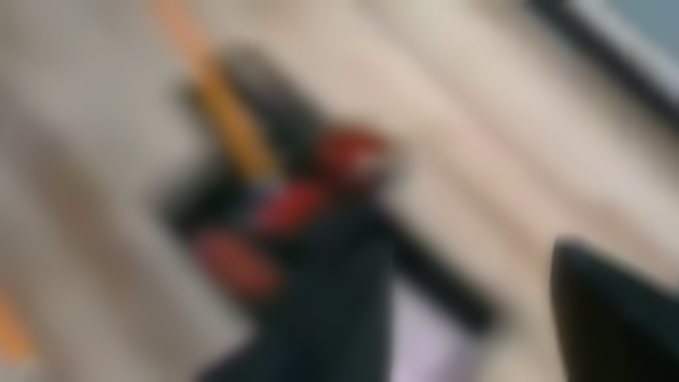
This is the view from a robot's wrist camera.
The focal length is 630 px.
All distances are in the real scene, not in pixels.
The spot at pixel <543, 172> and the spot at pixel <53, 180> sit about 32cm from each other.
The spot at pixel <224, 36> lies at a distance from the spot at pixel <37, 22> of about 14cm.
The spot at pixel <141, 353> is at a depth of 40cm.
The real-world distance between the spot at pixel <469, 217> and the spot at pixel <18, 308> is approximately 28cm.
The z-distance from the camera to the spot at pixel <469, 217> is 41cm.
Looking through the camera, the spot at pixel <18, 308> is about 41cm away.
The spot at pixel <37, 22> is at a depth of 48cm.
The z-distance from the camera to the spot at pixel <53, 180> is 44cm.
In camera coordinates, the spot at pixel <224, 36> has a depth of 47cm.
